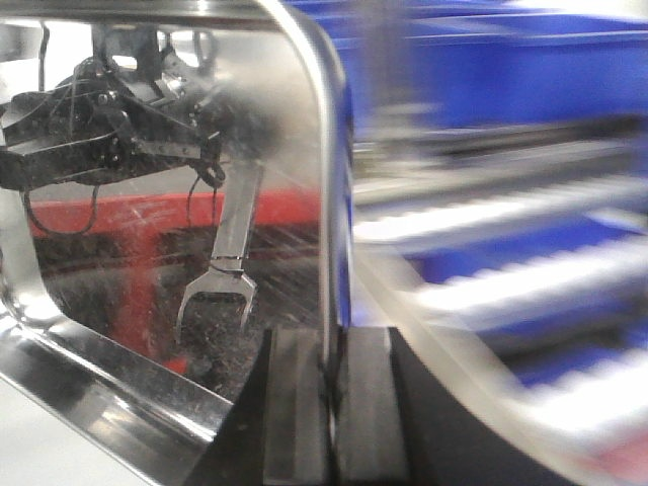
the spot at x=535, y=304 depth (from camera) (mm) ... 523
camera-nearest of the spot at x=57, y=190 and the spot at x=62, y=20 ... spot at x=62, y=20
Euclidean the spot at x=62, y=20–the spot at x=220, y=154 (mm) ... 81
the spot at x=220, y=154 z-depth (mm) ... 156
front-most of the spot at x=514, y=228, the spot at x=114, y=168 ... spot at x=114, y=168
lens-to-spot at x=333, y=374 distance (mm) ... 98
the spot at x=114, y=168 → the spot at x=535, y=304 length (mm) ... 459
